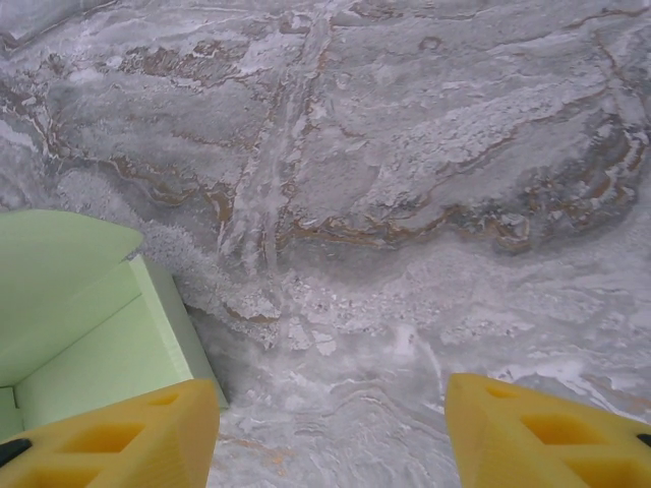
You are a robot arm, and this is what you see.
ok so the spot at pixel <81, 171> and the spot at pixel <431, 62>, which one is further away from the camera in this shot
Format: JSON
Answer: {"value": "spot at pixel <81, 171>"}
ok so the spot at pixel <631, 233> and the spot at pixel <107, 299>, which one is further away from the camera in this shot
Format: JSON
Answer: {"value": "spot at pixel <107, 299>"}
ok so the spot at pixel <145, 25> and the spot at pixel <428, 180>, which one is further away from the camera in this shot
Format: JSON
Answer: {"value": "spot at pixel <145, 25>"}
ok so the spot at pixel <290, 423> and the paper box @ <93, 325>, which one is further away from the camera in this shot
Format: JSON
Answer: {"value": "paper box @ <93, 325>"}
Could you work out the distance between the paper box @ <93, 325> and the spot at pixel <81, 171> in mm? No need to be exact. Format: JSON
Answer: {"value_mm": 131}
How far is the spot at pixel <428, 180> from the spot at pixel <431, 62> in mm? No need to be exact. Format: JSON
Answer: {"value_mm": 84}
